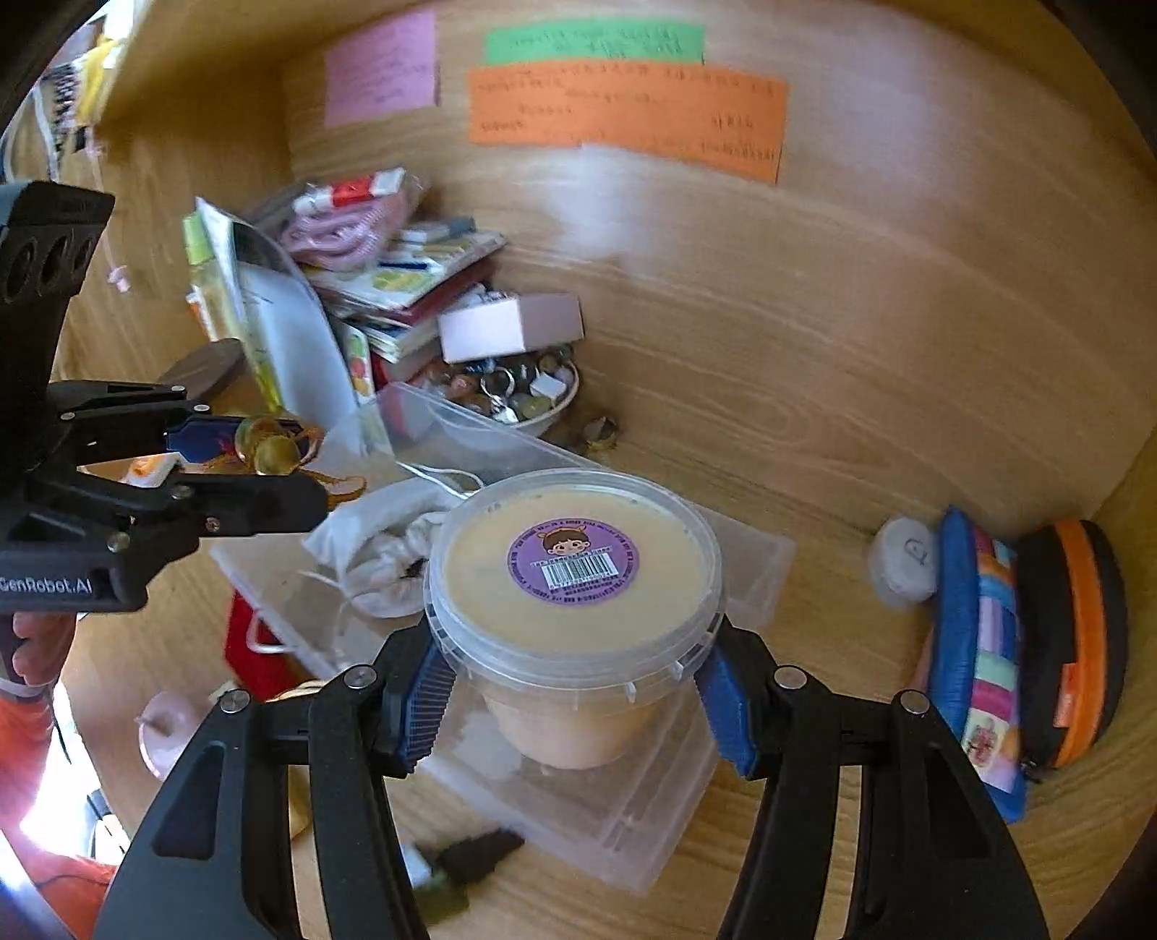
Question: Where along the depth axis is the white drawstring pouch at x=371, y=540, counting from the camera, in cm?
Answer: roughly 21.9cm

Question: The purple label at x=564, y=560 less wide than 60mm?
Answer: yes

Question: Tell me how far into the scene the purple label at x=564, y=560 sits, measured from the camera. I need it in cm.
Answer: roughly 9.7cm

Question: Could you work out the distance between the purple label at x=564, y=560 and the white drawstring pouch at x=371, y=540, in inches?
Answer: roughly 6.3in

